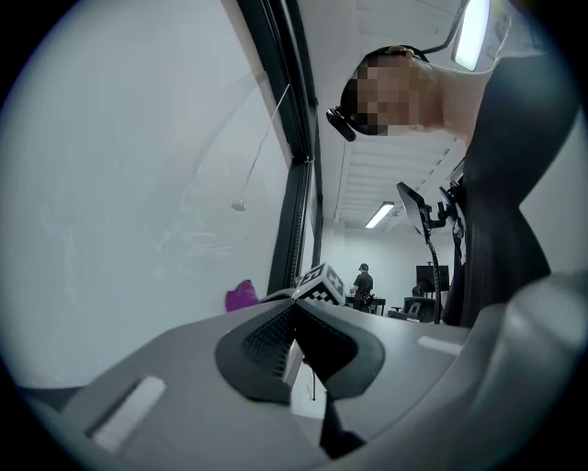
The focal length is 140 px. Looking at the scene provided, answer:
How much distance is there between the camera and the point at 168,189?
0.511 feet

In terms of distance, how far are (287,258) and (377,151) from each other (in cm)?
213.1

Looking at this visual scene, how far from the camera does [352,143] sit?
150.3 centimetres

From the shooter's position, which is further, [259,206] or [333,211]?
[333,211]

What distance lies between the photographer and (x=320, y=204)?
2.862 m

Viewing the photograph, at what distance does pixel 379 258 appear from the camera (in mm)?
3516

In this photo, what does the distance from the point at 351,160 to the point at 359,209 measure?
1639mm

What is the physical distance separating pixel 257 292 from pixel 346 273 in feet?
11.566

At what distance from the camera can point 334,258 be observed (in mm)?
3638

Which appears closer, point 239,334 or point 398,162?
point 239,334

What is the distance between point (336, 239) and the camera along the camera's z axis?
377.3 cm

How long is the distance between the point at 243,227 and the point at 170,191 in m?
0.214

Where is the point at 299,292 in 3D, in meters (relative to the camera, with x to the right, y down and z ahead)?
(0.011, 0.095, 0.214)

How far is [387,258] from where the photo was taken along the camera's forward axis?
3494 millimetres

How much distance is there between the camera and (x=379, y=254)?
3.554 metres

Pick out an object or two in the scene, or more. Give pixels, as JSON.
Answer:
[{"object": "cloth", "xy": [241, 294]}]

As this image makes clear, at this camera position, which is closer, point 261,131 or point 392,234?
point 261,131

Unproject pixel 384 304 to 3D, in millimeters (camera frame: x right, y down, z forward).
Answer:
(2458, 1909, 3108)
